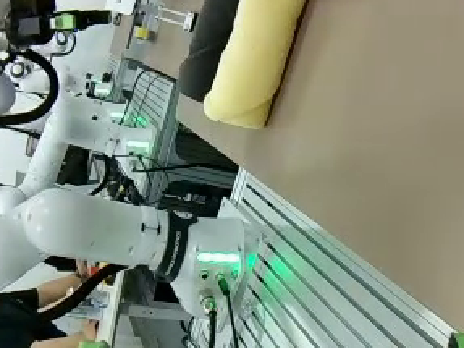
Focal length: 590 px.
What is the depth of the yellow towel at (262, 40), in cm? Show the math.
Physical size: about 6.8 cm
Endpoints: (234, 31), (289, 50)
Size in pixels = sqrt((289 - 234)^2 + (50 - 31)^2) = 58 px
Distance = focal length * physical size / size in pixels = 590 * 6.8 / 58 = 69.2 cm
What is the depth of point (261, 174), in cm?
69.9
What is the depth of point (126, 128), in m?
2.110
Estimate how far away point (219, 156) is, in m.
2.083
